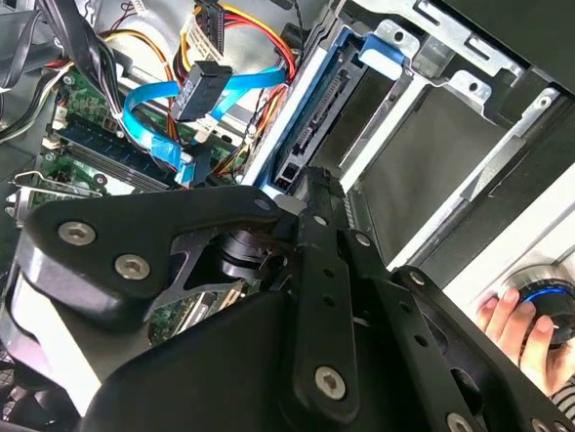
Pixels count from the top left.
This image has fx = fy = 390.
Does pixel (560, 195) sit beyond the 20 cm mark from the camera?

yes

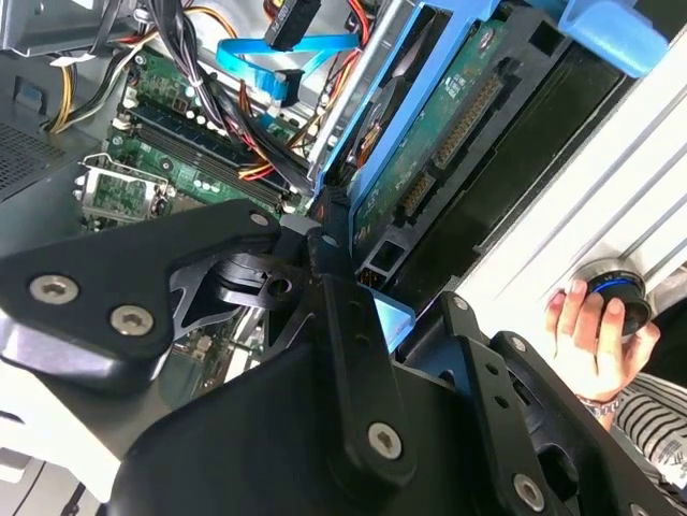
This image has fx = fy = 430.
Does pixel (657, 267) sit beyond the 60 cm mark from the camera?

no

